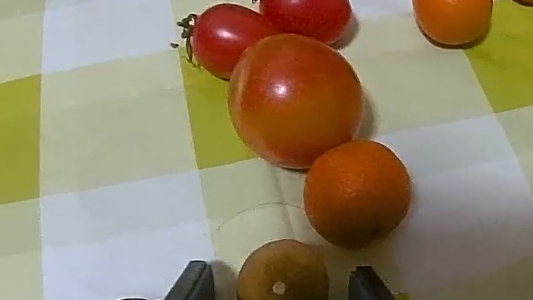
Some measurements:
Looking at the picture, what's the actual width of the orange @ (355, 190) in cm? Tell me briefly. Measured across, the orange @ (355, 190) comes to 3.2 cm.
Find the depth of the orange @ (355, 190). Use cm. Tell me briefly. Along the camera's viewing axis, the orange @ (355, 190) is 16.0 cm out.
